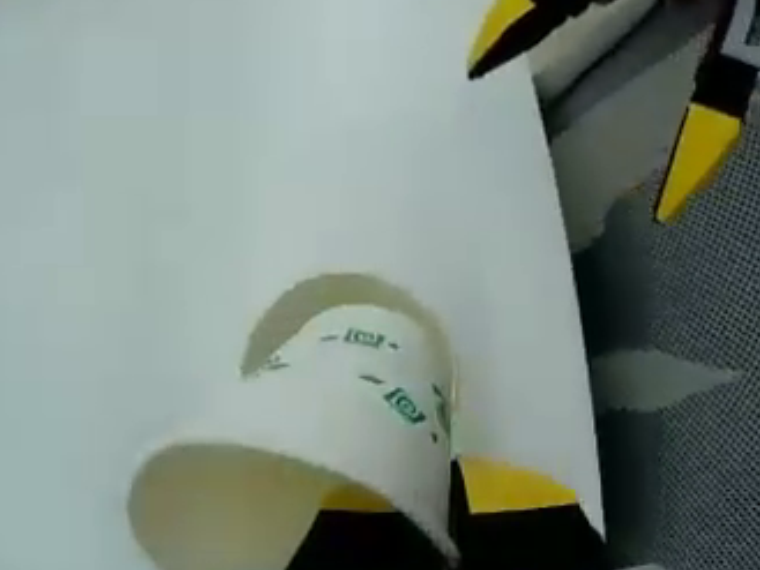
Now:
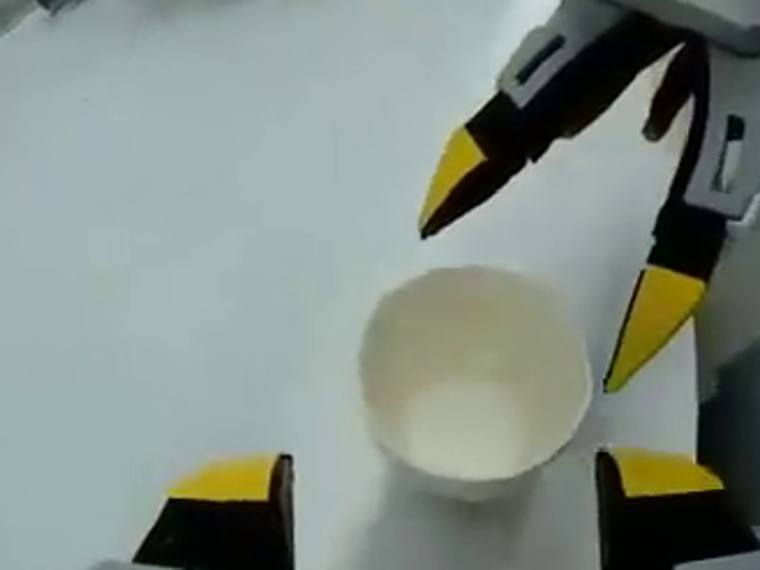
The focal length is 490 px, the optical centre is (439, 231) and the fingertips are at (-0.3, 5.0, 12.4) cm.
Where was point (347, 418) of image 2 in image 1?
[269, 362]
